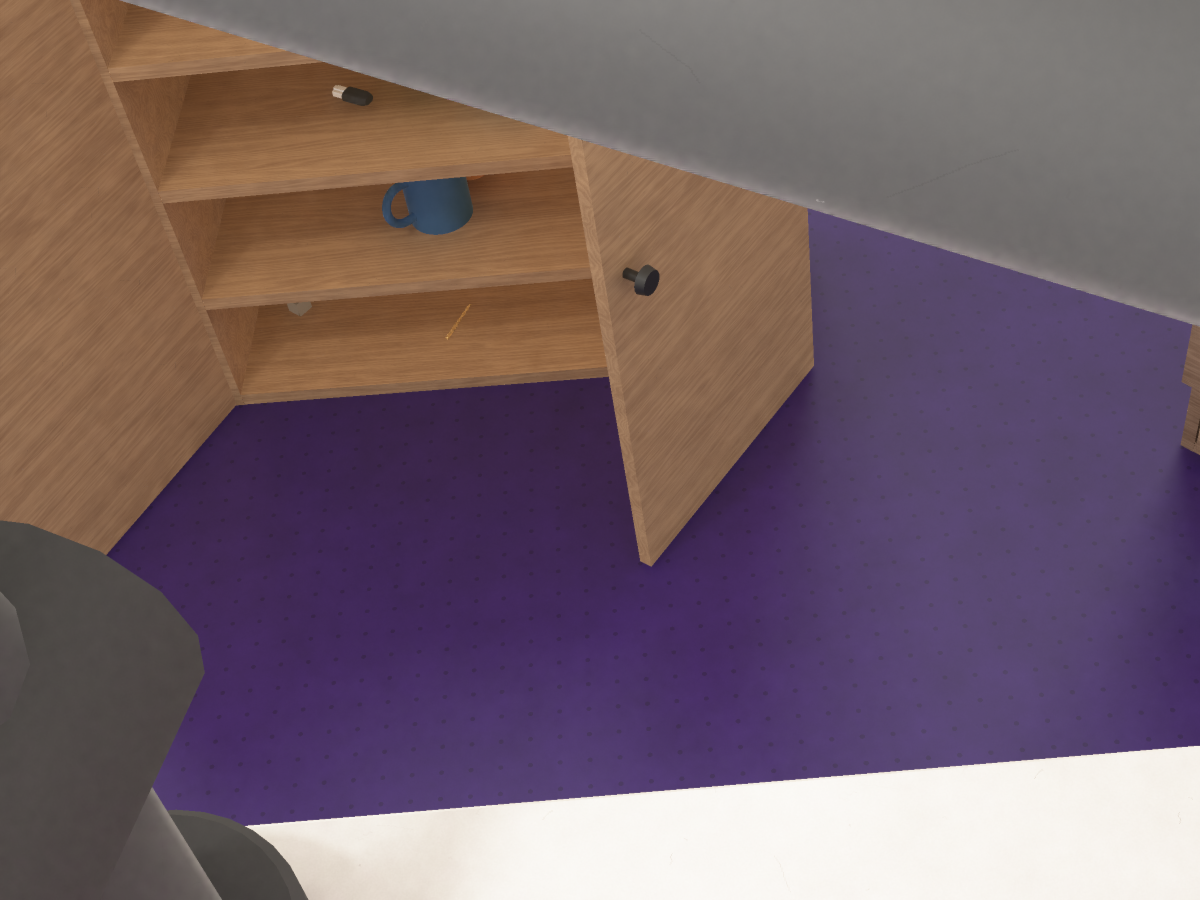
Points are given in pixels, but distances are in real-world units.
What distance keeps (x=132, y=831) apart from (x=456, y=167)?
4.360 feet

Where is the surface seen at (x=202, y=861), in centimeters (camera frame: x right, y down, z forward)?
(-13.3, 13.8, 57.2)

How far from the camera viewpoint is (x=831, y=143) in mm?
175

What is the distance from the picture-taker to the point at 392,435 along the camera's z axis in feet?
6.40

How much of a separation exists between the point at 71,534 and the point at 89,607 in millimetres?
1439

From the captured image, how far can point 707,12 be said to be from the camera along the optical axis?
166mm

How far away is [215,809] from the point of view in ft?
5.41

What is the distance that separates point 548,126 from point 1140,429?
172.7 centimetres

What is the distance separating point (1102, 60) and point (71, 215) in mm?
1634

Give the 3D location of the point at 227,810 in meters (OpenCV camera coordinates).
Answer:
(-0.359, 0.348, 1.648)

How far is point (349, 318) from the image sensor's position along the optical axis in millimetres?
2065

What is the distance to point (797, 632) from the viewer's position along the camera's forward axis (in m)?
1.70

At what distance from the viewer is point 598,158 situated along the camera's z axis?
139.2 cm

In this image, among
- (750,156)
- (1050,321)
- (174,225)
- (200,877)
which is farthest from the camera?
(1050,321)

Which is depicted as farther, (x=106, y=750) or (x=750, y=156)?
(x=106, y=750)

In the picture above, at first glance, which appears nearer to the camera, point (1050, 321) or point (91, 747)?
point (91, 747)

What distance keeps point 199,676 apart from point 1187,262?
0.37 m

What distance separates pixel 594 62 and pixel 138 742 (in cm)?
32.3

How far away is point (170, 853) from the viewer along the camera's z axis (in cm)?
50.0

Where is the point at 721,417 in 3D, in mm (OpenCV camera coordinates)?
(127, -34, 1782)

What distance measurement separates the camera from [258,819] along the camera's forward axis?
1.64 m

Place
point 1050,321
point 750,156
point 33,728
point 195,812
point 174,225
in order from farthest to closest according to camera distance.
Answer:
point 1050,321, point 174,225, point 195,812, point 33,728, point 750,156

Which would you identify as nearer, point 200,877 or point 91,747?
point 91,747
